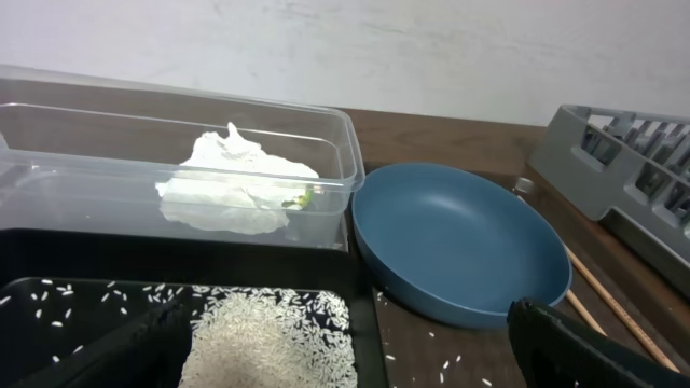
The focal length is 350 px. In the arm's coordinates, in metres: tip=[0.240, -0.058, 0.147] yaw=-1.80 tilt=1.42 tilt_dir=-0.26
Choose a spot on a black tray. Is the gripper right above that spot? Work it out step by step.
Black tray: pixel (87, 259)
Going straight down, the gripper lands: below the picture
Error right in the picture ~ -0.164 m
Error up in the picture ~ 0.120 m
Picture right, in the arm's axes = (cos(yaw), sin(yaw)) = (cos(-1.80), sin(-1.80)) = (-0.227, -0.974)
Picture up, in the arm's axes = (-sin(yaw), cos(yaw)) = (0.974, -0.227)
Move = error right * picture right + error up * picture up = -0.164 * (-0.227, -0.974) + 0.120 * (0.974, -0.227) = (0.154, 0.132) m
New position = tip + move = (0.240, -0.058) + (0.154, 0.132) = (0.394, 0.074) m
Length of the move = sqrt(0.154**2 + 0.132**2) = 0.203 m
Lined up (within 0.02 m)? 0.203 >= 0.02, so no
